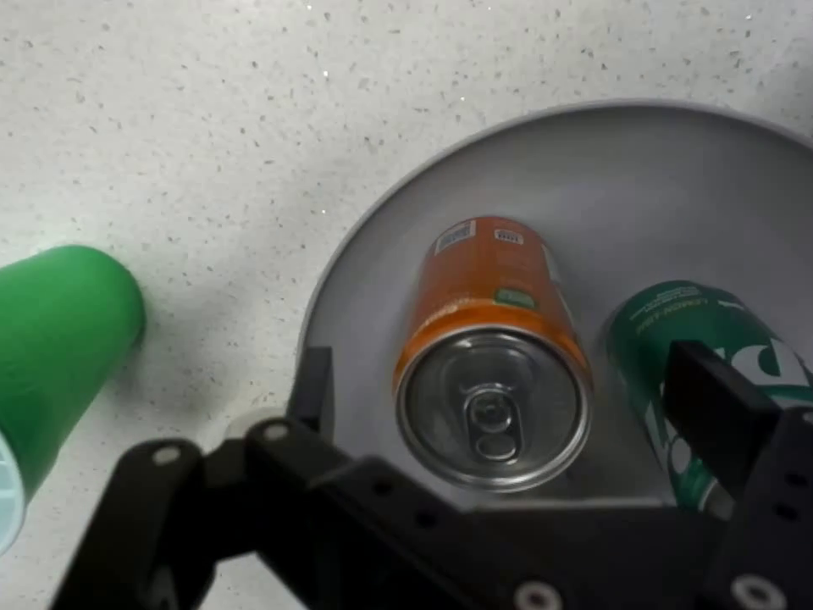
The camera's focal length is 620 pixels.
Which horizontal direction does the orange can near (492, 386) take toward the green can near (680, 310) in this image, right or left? right
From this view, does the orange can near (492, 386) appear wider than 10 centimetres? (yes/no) no
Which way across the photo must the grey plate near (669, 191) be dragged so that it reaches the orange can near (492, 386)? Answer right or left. left
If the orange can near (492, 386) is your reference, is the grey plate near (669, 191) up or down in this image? up
